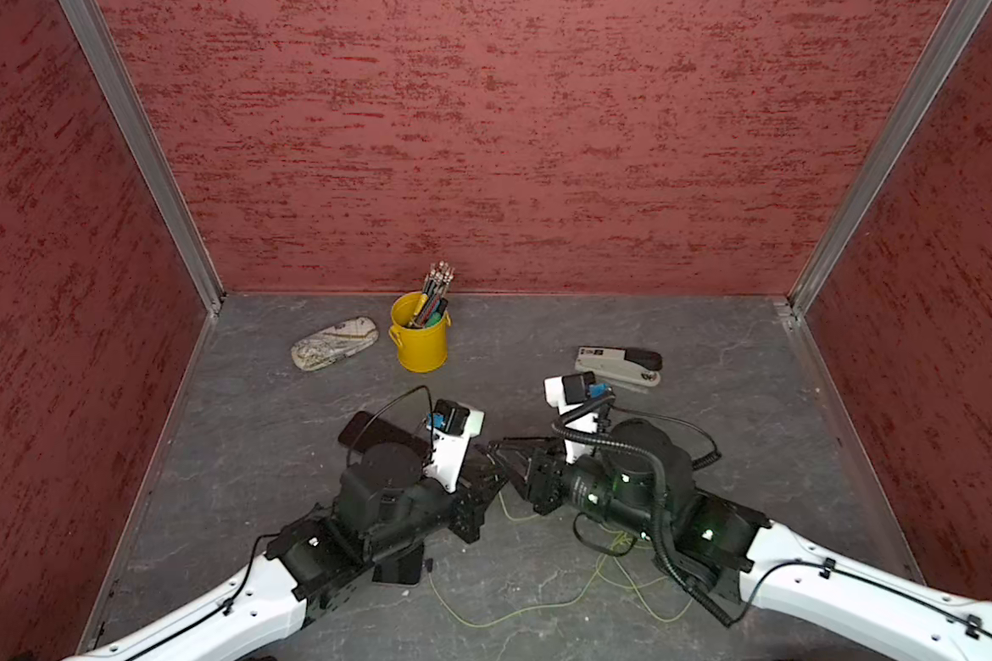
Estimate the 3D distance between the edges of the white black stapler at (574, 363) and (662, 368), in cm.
15.3
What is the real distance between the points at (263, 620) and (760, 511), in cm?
44.4
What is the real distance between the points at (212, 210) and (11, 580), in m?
0.669
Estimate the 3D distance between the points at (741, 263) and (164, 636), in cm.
112.1
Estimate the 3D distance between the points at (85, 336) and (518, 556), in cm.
69.9
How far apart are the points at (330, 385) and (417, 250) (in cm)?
30.5
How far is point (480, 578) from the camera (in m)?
0.885
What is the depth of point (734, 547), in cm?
54.4
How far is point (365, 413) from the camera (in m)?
1.061
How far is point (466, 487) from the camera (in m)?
0.649
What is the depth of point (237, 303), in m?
1.239
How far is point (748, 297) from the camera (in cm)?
124.8
